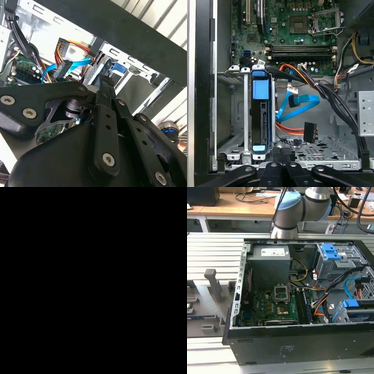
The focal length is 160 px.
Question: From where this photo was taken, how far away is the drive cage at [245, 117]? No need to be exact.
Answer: Looks like 0.21 m.

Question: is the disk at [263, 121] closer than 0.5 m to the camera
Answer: Yes

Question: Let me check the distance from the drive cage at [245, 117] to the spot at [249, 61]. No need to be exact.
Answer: It's about 0.13 m.

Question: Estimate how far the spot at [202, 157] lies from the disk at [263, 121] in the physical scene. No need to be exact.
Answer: Roughly 0.09 m.

